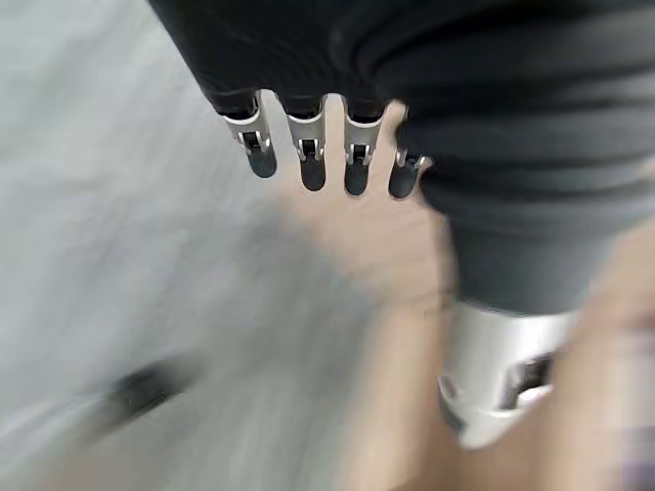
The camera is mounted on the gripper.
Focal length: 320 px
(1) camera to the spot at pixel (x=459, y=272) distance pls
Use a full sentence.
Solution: The range from the camera to the spot at pixel (x=459, y=272) is 0.108 m.
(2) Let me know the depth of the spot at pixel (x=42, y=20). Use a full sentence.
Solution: The spot at pixel (x=42, y=20) sits 0.565 m from the camera.
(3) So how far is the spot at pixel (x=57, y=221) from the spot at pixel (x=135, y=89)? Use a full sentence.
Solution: The Euclidean distance from the spot at pixel (x=57, y=221) to the spot at pixel (x=135, y=89) measures 0.286 m.
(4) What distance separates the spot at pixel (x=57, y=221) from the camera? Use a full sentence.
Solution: The distance from the camera to the spot at pixel (x=57, y=221) is 0.530 m.
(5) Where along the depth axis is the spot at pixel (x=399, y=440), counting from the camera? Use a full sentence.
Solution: The range from the camera to the spot at pixel (x=399, y=440) is 0.668 m.
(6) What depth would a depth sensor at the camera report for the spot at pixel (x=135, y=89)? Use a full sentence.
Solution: The range from the camera to the spot at pixel (x=135, y=89) is 0.614 m.
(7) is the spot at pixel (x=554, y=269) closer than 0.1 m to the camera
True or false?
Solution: True.
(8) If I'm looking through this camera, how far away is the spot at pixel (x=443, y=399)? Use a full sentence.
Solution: The spot at pixel (x=443, y=399) lies at roughly 0.187 m from the camera.
